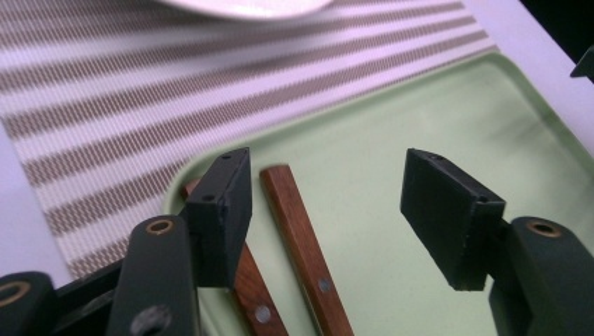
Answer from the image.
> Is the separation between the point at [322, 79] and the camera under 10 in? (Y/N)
Y
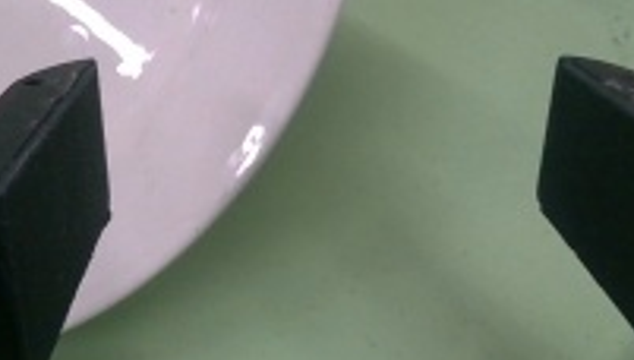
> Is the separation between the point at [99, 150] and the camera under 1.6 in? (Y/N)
N
